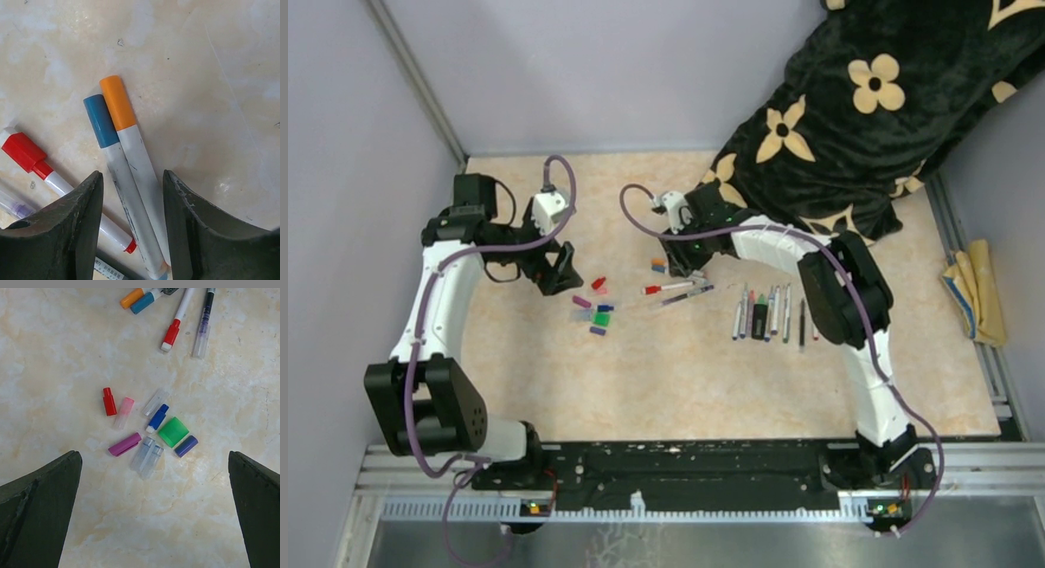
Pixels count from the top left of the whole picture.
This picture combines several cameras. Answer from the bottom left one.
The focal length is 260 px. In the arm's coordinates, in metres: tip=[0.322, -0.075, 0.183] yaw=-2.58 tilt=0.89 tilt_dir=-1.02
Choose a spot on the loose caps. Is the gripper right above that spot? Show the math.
Loose caps: at (157, 418)
Spot straight below the gripper: (152, 444)
Gap right in the picture ≈ 0.006 m
Gap up in the picture ≈ 0.032 m
Picture right, in the arm's axes = (cos(yaw), sin(yaw)) = (cos(-2.58), sin(-2.58)) = (-0.846, -0.533)
Picture up, in the arm's axes = (-sin(yaw), cos(yaw)) = (0.533, -0.846)
Move = gap right × picture right + gap up × picture up = 0.006 × (-0.846, -0.533) + 0.032 × (0.533, -0.846) = (0.012, -0.030) m
Target = tip + move = (0.322, -0.075) + (0.012, -0.030) = (0.334, -0.105) m
Distance to move = √(0.012² + (-0.030)²) = 0.032 m
Lined up (within 0.02 m)? 0.032 ≥ 0.02, so no
